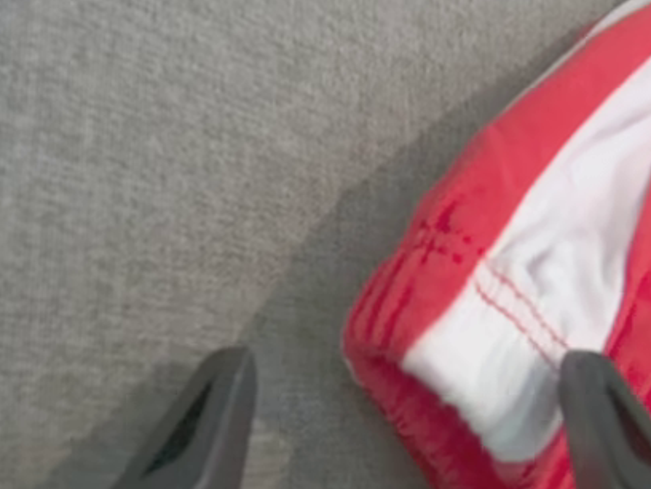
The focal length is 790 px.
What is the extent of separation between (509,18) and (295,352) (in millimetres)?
96

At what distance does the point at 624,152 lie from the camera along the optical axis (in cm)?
13.9

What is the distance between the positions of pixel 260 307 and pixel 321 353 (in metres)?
0.01

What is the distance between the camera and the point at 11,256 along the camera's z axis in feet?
0.31

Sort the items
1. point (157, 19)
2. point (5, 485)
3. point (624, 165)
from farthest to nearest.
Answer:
point (624, 165) → point (157, 19) → point (5, 485)

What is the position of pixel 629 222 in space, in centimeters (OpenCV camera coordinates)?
(5.6, -0.4, 14.1)

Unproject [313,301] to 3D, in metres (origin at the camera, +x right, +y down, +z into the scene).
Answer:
(-0.002, 0.009, 0.125)

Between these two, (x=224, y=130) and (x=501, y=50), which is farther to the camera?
(x=501, y=50)

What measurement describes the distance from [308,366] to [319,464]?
0.02 metres

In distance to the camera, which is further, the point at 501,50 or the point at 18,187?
the point at 501,50

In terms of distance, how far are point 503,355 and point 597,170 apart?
0.05m

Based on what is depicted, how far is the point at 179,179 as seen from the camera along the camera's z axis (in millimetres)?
111

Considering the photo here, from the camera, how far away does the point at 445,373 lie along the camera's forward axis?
0.308ft

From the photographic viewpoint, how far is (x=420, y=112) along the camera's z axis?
0.15 m

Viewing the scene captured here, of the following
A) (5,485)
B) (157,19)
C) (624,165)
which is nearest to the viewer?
(5,485)

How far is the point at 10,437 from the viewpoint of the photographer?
92mm

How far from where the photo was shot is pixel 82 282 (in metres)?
0.10

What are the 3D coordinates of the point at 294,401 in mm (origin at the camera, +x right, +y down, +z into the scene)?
(-5, 24, 119)

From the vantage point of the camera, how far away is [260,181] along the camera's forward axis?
12.1cm

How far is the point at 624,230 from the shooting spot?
13.8 cm

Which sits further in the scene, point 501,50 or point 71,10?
point 501,50
